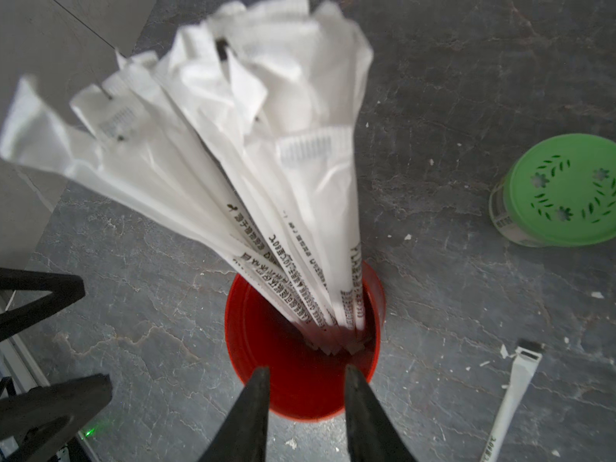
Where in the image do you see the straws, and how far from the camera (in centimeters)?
[233,160], 7.2 centimeters

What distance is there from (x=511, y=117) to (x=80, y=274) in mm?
545

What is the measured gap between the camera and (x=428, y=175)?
238mm

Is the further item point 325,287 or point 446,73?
point 446,73

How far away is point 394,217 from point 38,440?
9.97 inches

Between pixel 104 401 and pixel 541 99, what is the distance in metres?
0.356

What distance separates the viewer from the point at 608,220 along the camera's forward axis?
156mm

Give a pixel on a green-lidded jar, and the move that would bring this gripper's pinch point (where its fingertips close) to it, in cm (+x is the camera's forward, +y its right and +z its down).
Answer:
(569, 191), offset (6.9, 16.6, -7.4)

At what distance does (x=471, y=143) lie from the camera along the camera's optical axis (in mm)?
229

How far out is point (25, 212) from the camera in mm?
446

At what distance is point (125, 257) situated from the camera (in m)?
0.348

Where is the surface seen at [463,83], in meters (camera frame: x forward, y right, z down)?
(0.237, 0.143, -0.126)

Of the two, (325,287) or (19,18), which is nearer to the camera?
(325,287)

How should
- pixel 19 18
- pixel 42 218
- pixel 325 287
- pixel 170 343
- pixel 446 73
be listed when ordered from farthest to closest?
pixel 42 218 → pixel 19 18 → pixel 170 343 → pixel 446 73 → pixel 325 287

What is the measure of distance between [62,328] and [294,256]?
0.453 m

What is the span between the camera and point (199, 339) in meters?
0.296

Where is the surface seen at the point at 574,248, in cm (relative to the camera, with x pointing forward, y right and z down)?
(19.8, 20.5, 1.2)

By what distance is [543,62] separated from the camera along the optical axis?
0.219m

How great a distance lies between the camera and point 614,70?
7.98 inches
